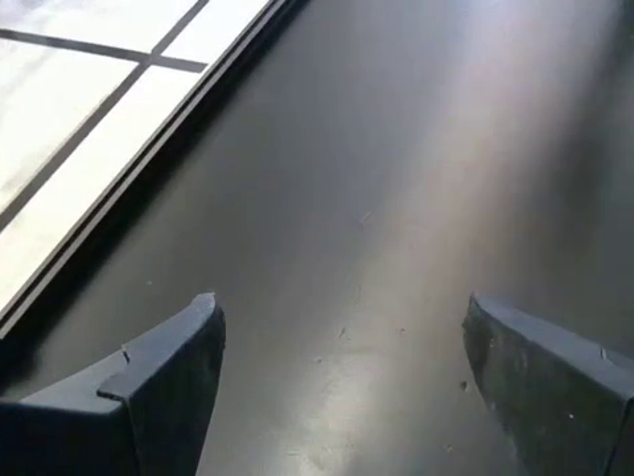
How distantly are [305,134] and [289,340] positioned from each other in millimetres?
186

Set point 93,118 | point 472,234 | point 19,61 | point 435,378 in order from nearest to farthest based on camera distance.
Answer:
point 435,378 → point 472,234 → point 93,118 → point 19,61

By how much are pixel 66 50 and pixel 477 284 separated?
8.534 ft

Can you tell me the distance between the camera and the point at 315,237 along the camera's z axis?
1.035 feet

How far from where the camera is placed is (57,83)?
2.052 meters

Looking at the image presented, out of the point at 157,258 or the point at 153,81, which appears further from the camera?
the point at 153,81

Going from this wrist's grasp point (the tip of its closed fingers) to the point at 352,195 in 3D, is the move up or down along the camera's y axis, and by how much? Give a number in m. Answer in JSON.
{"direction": "up", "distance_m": 0.053}

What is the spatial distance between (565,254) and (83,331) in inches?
13.17

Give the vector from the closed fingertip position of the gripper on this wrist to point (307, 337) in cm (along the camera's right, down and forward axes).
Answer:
(-1.3, 4.4, 16.5)

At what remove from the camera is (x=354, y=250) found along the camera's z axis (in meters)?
0.304

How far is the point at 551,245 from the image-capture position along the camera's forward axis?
28.5 cm

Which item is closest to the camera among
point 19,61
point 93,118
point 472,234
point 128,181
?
point 472,234

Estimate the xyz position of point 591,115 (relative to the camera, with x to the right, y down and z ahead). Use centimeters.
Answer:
(21.4, -9.5, 33.8)

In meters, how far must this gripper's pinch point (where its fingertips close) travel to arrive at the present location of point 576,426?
0.054

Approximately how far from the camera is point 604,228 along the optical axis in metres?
0.286

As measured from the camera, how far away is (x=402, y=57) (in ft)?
1.347

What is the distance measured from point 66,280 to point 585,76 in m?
0.452

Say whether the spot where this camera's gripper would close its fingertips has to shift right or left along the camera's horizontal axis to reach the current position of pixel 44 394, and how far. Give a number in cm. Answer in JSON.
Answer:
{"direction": "left", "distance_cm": 4.5}

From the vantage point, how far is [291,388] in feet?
0.851

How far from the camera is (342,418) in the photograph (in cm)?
24.6

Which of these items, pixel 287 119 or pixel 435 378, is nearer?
pixel 435 378

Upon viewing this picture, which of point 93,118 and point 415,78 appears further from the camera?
point 93,118

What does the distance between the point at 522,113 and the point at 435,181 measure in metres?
0.099

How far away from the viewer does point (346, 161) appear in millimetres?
351

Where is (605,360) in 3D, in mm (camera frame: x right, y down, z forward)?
(48, 20, 71)

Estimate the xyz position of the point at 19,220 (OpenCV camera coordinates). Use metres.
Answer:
(-1.140, -0.068, 1.588)

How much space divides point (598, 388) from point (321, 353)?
213 millimetres
